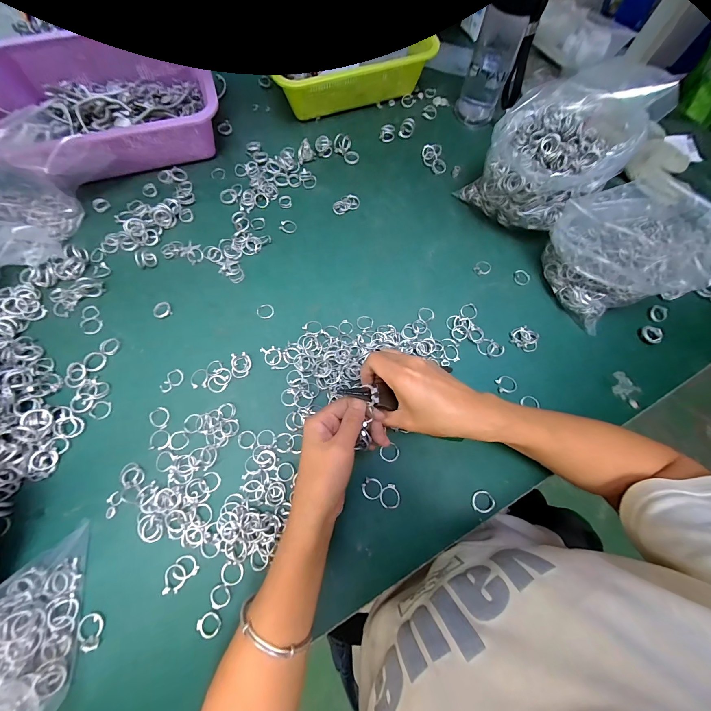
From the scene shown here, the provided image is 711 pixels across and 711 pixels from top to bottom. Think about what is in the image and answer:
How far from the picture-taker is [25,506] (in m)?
0.323

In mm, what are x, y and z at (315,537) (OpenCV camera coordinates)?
(-31, 143, 236)

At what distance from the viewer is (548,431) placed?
0.272 m

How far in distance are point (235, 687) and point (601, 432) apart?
1.224 feet

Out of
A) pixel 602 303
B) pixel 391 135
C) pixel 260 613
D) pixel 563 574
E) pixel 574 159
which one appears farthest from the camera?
pixel 391 135

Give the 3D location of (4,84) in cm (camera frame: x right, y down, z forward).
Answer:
(-50.1, -38.7, 43.1)

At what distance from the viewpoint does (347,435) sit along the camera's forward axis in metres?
0.257

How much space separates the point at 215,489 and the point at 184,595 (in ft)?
0.320

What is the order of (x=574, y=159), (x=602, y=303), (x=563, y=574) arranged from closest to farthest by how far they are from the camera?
(x=563, y=574)
(x=574, y=159)
(x=602, y=303)

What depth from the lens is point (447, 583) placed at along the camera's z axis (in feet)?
0.811

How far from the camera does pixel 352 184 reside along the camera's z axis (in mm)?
465

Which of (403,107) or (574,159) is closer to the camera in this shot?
(574,159)

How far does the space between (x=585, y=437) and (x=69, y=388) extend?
1.841 ft

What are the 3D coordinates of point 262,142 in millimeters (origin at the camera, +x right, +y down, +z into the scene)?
(-150, -342, 484)

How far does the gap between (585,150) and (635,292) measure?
182 mm

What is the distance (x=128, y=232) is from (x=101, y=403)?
232mm

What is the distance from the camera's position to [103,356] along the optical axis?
0.373 metres

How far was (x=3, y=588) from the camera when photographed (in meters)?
0.287

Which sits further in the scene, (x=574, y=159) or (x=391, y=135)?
(x=391, y=135)

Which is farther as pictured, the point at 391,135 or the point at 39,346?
the point at 391,135

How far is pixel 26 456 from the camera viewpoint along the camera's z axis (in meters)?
0.323

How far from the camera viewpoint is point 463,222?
0.458 meters

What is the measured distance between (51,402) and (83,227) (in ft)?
0.815
